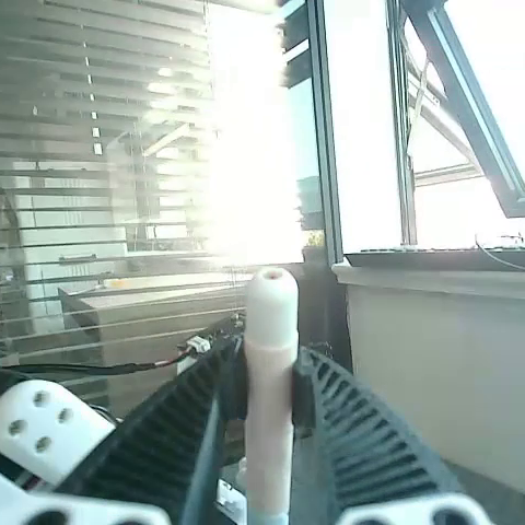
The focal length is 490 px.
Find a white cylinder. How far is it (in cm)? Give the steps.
Pixel: (271, 336)
Opposite edges: (248, 396), (291, 396)
Span in the image = 291 - 248 = 43 px
Physical span ≈ 1.1 cm
Depth = focal length * physical span / span in the image = 490 * 1.1 / 43 = 12.5 cm
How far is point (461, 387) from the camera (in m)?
0.629
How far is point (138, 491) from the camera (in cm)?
7.9
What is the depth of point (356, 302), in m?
0.781
